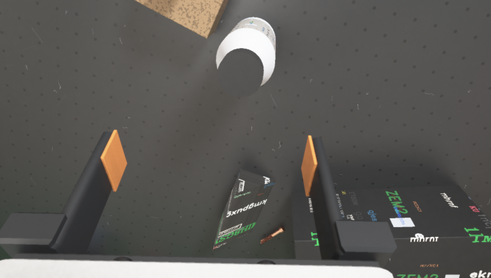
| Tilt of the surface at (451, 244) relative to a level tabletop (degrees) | 0° |
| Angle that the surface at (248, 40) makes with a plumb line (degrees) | 20° |
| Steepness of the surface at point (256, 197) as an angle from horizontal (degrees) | 47° |
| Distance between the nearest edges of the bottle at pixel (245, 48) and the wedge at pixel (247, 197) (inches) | 5 inches |
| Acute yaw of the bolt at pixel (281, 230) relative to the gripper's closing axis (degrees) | 46° |
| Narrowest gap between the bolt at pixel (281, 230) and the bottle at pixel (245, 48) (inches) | 9 inches |
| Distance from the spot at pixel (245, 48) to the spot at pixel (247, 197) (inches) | 8 inches |
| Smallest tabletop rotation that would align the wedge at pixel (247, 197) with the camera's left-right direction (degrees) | 71° |
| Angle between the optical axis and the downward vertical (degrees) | 27° |
